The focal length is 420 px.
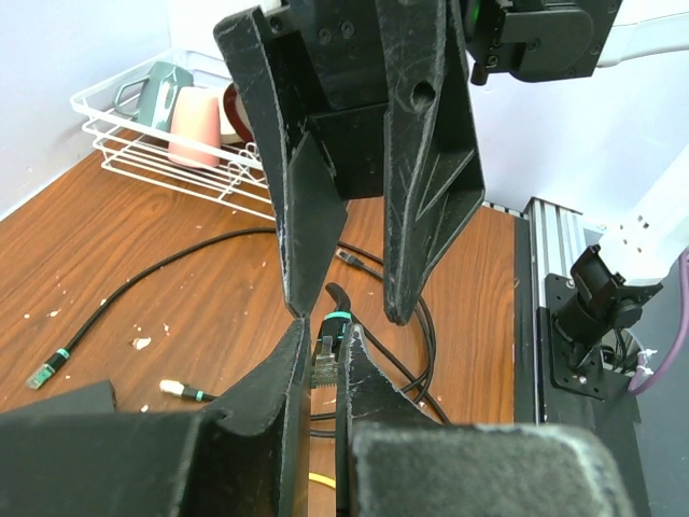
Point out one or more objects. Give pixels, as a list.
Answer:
- teal ring (338, 315)

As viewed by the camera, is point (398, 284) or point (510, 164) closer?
point (398, 284)

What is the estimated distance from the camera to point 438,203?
0.588 feet

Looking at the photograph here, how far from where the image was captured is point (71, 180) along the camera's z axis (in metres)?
0.621

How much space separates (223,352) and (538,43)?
0.425 meters

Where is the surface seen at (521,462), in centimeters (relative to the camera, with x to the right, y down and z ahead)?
(1.3, 1.5, 3.1)

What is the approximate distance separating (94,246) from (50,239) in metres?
0.056

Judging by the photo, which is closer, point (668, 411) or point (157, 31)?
point (668, 411)

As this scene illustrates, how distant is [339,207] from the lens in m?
0.211

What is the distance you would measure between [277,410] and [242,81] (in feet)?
0.474

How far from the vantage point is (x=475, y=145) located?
0.566 feet

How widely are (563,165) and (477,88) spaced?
0.685 ft

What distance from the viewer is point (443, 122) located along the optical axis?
168mm

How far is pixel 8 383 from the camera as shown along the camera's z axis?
0.421 m

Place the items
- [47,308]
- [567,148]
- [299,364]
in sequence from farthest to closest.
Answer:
[567,148] > [47,308] > [299,364]

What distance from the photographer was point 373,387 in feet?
0.289

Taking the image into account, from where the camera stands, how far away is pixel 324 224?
196mm

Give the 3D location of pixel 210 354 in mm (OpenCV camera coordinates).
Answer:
(-162, 107, 481)
